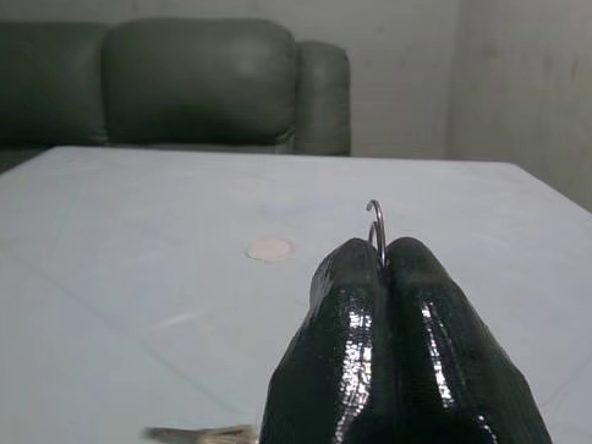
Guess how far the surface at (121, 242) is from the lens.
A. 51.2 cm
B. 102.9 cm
A. 51.2 cm
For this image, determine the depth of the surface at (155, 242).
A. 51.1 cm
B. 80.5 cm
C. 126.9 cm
A. 51.1 cm
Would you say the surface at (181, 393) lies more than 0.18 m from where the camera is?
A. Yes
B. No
A. Yes
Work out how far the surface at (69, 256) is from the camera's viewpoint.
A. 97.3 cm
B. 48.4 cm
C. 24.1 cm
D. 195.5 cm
B. 48.4 cm
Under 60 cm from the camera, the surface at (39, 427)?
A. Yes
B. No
A. Yes
